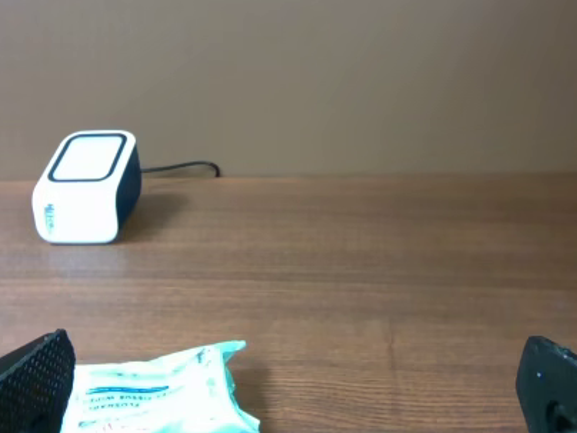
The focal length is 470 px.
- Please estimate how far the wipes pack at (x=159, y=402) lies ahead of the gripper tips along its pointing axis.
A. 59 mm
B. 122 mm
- B
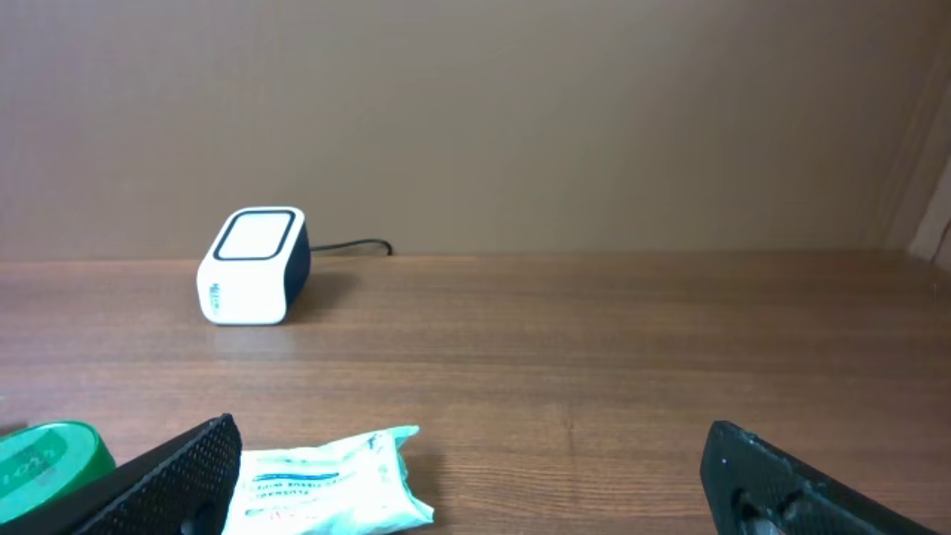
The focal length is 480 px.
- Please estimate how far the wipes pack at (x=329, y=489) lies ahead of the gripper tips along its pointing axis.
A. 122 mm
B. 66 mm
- A
